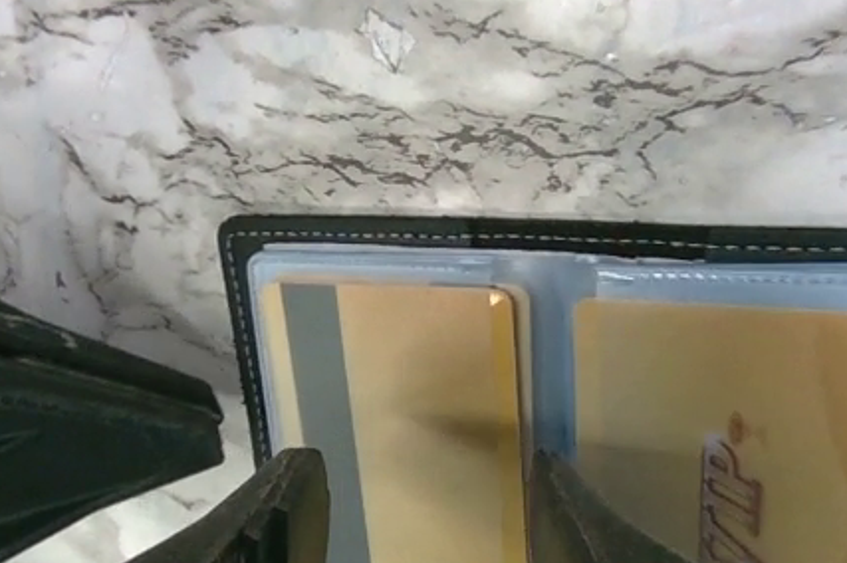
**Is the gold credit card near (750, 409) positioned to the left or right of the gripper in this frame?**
Right

